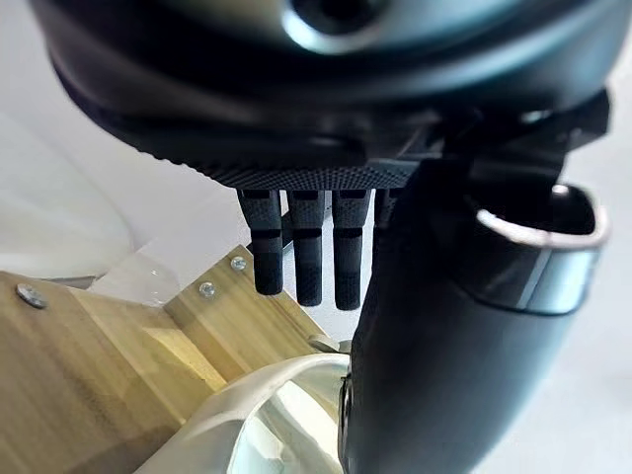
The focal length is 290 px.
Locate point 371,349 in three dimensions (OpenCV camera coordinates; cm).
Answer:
(0.8, 1.9, 5.8)

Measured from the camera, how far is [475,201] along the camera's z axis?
47mm

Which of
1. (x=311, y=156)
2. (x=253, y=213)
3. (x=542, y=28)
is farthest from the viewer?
(x=253, y=213)

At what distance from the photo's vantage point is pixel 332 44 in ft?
0.141

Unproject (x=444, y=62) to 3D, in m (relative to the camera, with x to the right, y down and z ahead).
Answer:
(0.016, -0.027, 0.042)

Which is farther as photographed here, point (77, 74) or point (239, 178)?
point (239, 178)

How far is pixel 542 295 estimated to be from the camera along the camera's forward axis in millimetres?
41

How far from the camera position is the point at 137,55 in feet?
0.147

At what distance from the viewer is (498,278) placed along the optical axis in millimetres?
41

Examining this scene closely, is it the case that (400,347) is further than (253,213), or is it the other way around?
(253,213)

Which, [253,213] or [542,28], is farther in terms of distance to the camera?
[253,213]

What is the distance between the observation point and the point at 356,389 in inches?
2.55

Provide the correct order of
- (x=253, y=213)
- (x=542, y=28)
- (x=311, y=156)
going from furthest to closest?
(x=253, y=213)
(x=311, y=156)
(x=542, y=28)

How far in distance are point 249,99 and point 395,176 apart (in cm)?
3.3

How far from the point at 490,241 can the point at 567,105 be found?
0.026 metres

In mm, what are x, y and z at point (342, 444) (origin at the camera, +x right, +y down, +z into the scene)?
(4, 55, 84)

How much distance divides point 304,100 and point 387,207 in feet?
0.168

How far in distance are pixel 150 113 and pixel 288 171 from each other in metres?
0.027

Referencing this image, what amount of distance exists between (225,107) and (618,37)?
0.197 ft

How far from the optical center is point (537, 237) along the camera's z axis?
3.9 centimetres

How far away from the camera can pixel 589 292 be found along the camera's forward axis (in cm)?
32.1

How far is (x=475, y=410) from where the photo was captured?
4.9 cm
